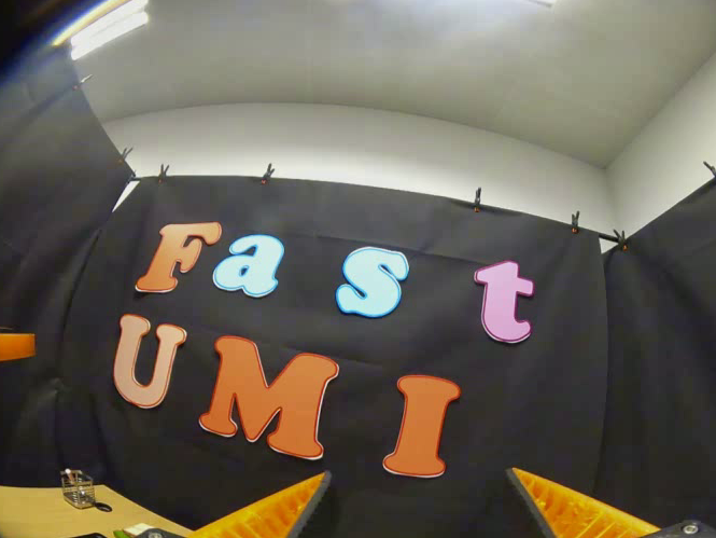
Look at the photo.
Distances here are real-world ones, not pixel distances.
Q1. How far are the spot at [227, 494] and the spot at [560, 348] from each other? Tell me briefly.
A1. roughly 38 in

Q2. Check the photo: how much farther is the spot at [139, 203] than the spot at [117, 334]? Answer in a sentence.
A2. The spot at [139, 203] is 12 in farther back.

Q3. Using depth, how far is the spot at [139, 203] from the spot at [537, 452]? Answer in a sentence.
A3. I get 63 in.

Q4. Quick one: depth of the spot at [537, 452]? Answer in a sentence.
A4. It's roughly 25 in from the lens.

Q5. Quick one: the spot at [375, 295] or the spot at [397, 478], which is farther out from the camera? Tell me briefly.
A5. Farther: the spot at [375, 295]

